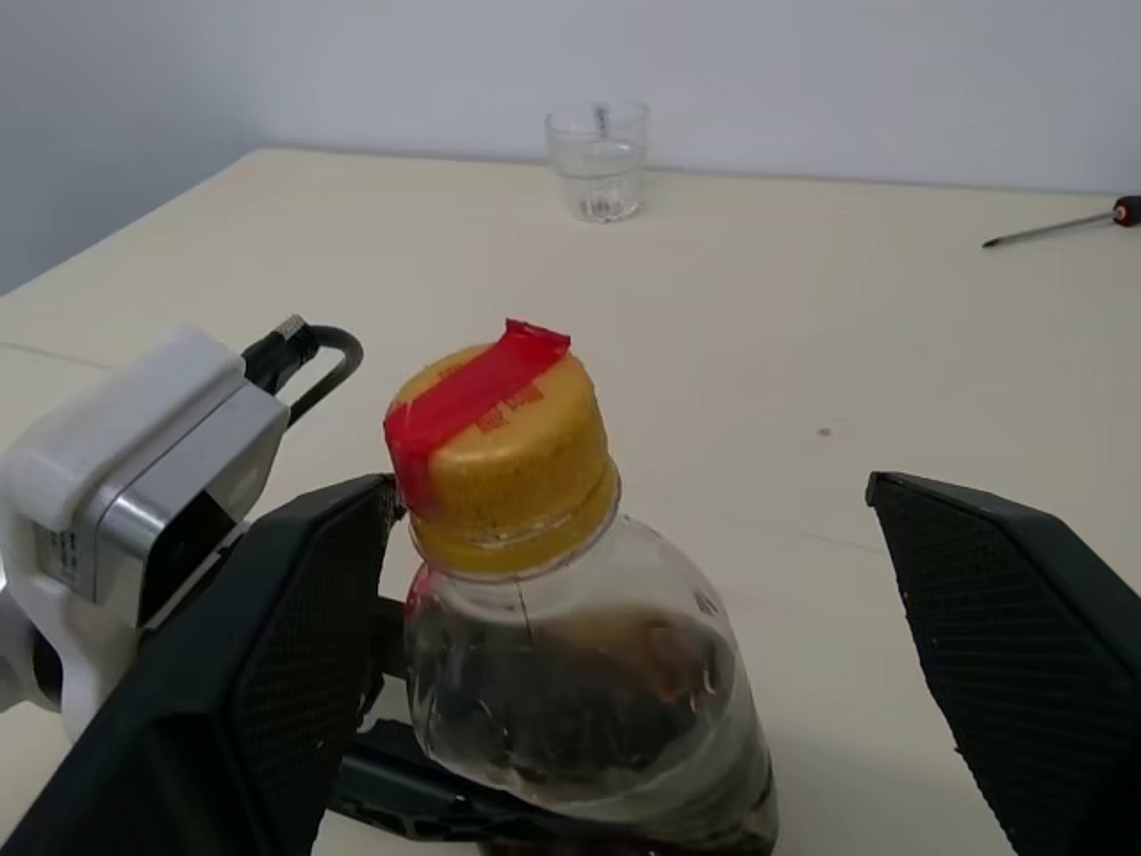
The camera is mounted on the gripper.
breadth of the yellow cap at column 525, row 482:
3.1cm
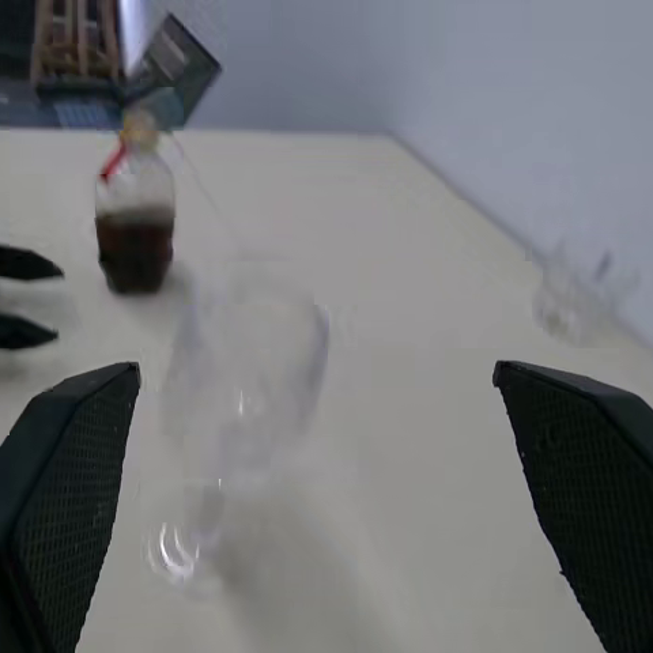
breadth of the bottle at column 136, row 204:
6.4cm
